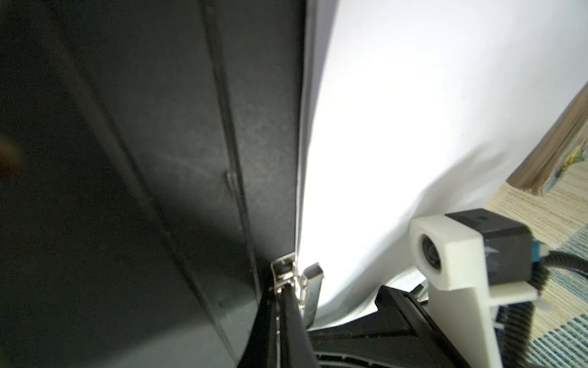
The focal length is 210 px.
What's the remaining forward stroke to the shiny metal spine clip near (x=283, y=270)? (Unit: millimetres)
6 millimetres.

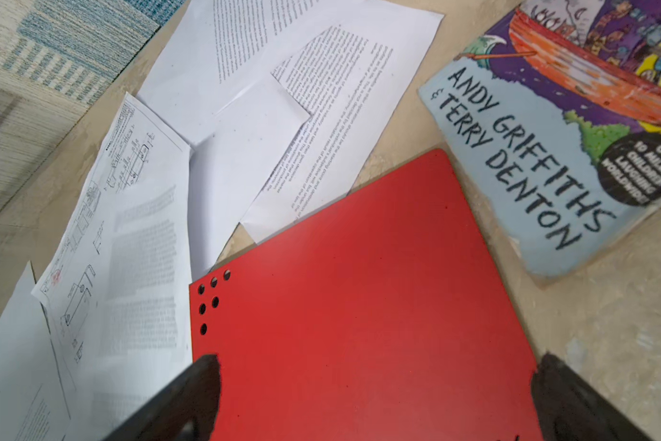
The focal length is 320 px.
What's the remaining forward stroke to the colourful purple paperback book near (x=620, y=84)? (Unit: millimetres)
88 millimetres.

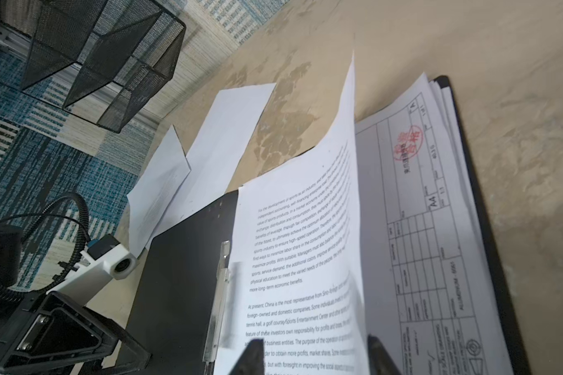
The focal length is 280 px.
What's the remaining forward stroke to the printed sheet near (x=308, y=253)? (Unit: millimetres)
114 millimetres.

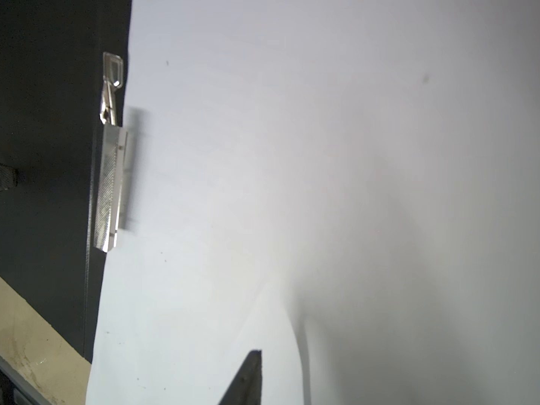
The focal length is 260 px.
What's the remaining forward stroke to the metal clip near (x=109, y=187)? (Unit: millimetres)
82 millimetres.

